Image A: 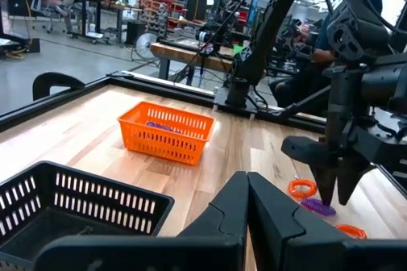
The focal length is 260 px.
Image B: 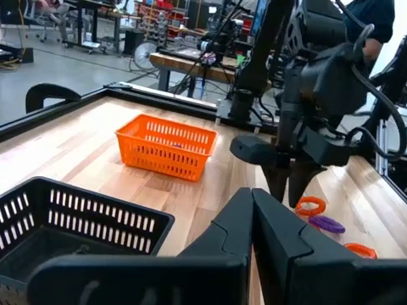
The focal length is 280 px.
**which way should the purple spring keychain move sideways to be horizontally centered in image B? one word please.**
Left.

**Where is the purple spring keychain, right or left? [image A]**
Right.

